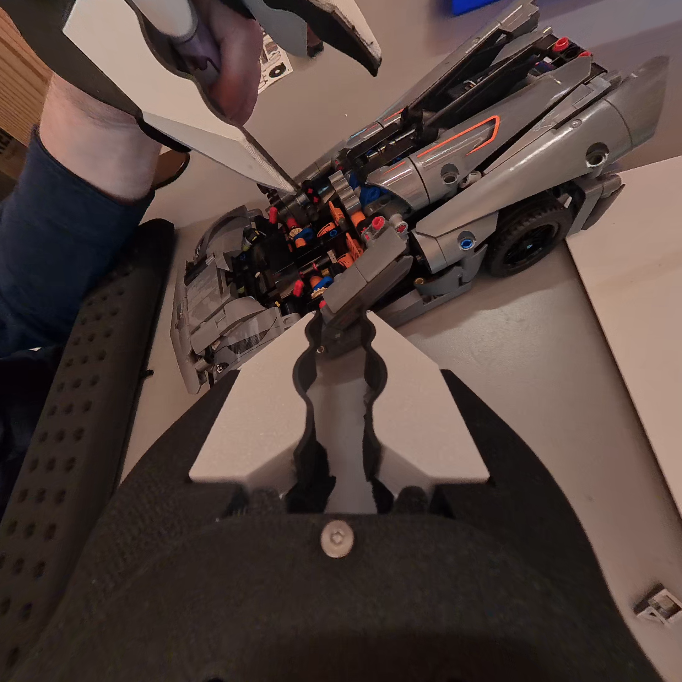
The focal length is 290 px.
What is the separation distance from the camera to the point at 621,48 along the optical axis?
7.85 inches

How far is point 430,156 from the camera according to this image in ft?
0.437

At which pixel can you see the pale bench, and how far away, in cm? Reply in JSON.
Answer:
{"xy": [480, 350], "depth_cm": 16.3}

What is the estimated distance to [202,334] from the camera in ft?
0.580

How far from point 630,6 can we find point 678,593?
0.364m

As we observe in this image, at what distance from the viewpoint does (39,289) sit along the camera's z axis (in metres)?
0.256

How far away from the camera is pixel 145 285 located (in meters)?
0.272

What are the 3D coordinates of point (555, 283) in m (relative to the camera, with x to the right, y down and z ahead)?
(0.121, -0.032, 0.161)

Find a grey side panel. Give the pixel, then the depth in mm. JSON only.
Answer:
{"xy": [365, 277], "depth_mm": 138}

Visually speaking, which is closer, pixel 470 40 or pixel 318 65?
pixel 470 40

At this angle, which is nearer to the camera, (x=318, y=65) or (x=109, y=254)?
(x=109, y=254)

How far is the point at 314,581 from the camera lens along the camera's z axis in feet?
0.146

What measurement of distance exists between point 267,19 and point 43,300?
294 mm

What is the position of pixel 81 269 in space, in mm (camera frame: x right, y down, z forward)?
(-240, -66, 265)

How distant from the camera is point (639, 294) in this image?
143 millimetres

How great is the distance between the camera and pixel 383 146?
14.9 cm

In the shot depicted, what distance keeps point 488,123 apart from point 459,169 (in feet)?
0.075

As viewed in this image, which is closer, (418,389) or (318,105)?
(418,389)

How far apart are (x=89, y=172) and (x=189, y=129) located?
0.185 meters
